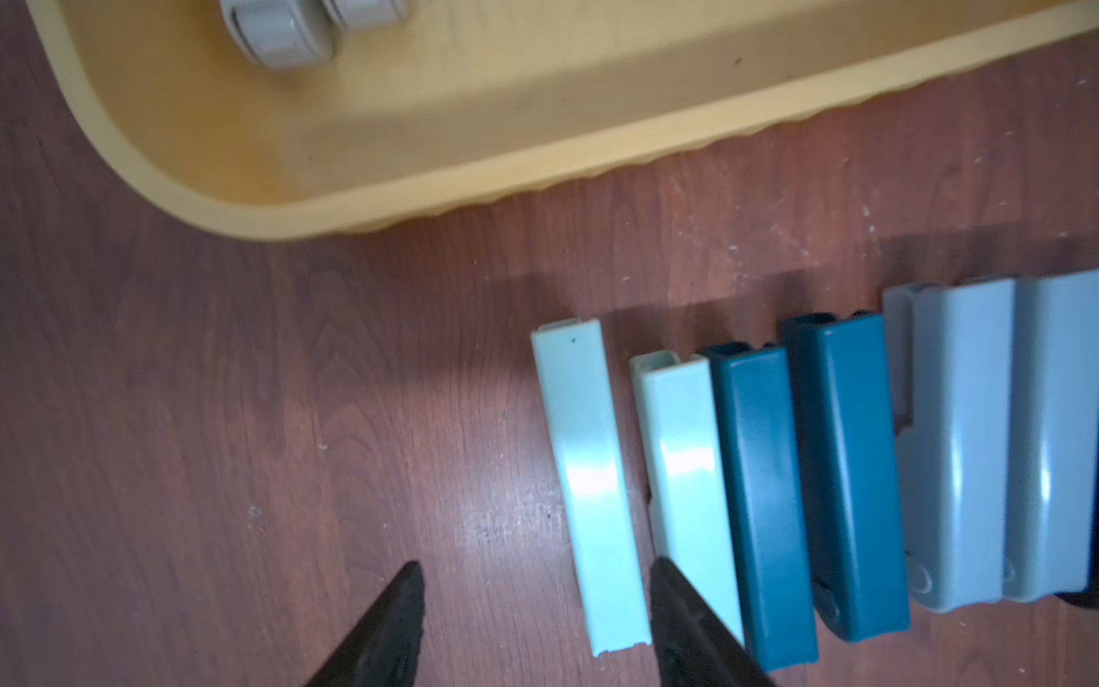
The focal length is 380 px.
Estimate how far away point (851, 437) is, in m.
0.16
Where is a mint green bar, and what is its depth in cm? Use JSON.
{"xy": [570, 359], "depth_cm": 15.1}
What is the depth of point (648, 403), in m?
0.15
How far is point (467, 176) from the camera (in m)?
0.11
